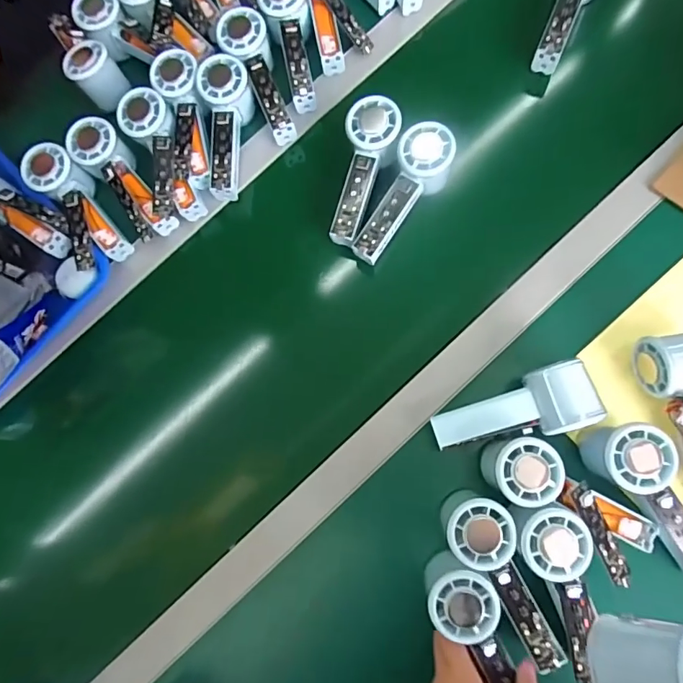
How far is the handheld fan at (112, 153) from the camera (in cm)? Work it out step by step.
Opposite edges: (78, 120), (161, 236)
True size ≈ 16.6 cm
Apparent size = √((161 - 78)² + (236 - 120)²) = 143 px
Focal length ≈ 450 px
Distance from the camera = focal length × true size / apparent size = 450 × 16.6 / 143 = 52.2 cm
